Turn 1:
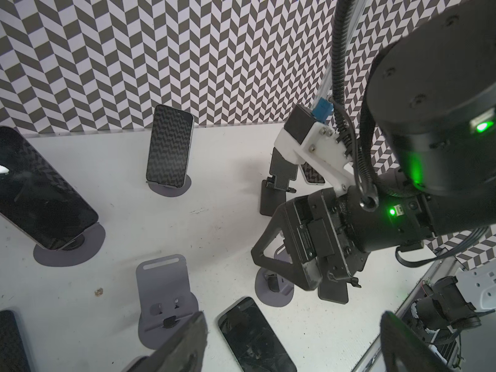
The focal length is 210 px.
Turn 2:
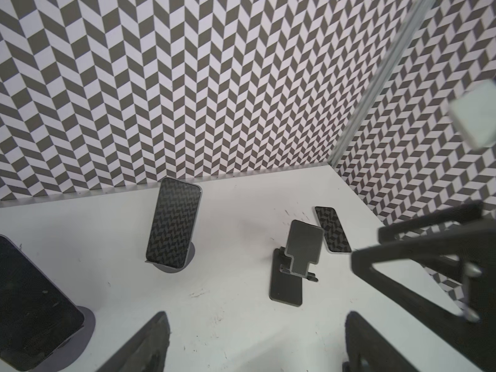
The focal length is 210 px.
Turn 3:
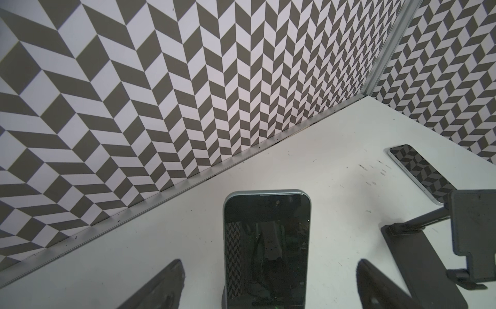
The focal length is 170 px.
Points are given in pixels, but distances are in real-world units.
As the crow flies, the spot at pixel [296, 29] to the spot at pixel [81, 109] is 13 inches.
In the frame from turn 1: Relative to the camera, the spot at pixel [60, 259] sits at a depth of 15 inches.
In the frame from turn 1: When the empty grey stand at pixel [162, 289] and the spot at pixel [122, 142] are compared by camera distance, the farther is the spot at pixel [122, 142].
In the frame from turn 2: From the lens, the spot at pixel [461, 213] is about 6 inches away.
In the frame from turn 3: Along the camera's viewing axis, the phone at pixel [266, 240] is 6 inches out.
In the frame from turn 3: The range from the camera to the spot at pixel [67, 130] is 7 inches.
